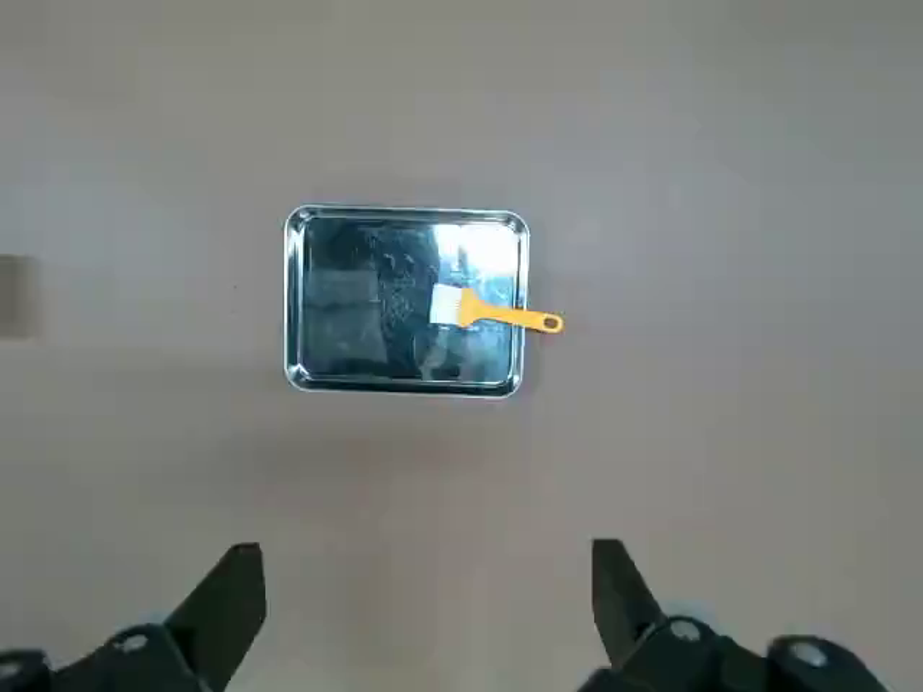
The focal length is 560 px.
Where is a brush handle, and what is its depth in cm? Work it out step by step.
Position in the image: (545, 323)
Opposite edges: (480, 312), (562, 325)
Apparent size = sqrt((562 - 480)**2 + (325 - 312)**2) = 83 px
Real size ~ 9.2 cm
Distance = focal length * real size / apparent size = 560 * 9.2 / 83 = 62.1 cm
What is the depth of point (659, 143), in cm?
60.2
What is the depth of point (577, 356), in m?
0.63
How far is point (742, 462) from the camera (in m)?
0.64
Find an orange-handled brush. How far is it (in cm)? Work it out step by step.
Position in the image: (456, 306)
Opposite edges: (431, 302), (562, 321)
Apparent size = sqrt((562 - 431)**2 + (321 - 302)**2) = 132 px
Real size ~ 14.6 cm
Distance = focal length * real size / apparent size = 560 * 14.6 / 132 = 61.9 cm
